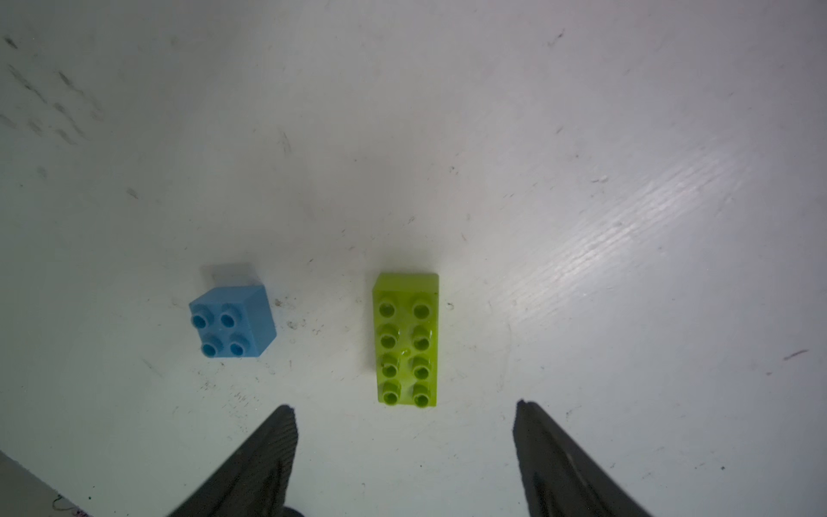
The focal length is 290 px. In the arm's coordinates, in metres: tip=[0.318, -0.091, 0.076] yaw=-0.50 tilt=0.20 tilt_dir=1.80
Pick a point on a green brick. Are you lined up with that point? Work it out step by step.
Green brick: pixel (406, 295)
Going straight down, the gripper lands at: (421, 339)
Offset right in the image ≈ -0.007 m
Offset up in the image ≈ 0.020 m
Image right, in the arm's axes = (cos(yaw), sin(yaw)) = (cos(-0.50), sin(-0.50)) = (0.878, -0.479)
Image up, in the arm's axes = (-sin(yaw), cos(yaw)) = (0.479, 0.878)
Move = offset right · image right + offset up · image up = -0.007 · (0.878, -0.479) + 0.020 · (0.479, 0.878) = (0.003, 0.021) m
New position = tip + move = (0.318, -0.091) + (0.003, 0.021) = (0.321, -0.070) m
Length of the move = √(0.003² + 0.021²) = 0.021 m
Lined up (within 0.02 m)? 0.021 ≥ 0.02, so no
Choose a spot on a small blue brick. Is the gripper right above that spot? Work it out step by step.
Small blue brick: pixel (231, 320)
Going straight down, the gripper lands at: (421, 339)
Offset right in the image ≈ -0.099 m
Offset up in the image ≈ 0.002 m
Image right, in the arm's axes = (cos(yaw), sin(yaw)) = (cos(-0.50), sin(-0.50)) = (0.878, -0.479)
Image up, in the arm's axes = (-sin(yaw), cos(yaw)) = (0.479, 0.878)
Move = offset right · image right + offset up · image up = -0.099 · (0.878, -0.479) + 0.002 · (0.479, 0.878) = (-0.086, 0.049) m
New position = tip + move = (0.318, -0.091) + (-0.086, 0.049) = (0.232, -0.042) m
Length of the move = √((-0.086)² + 0.049²) = 0.099 m
Lined up (within 0.02 m)? 0.099 ≥ 0.02, so no
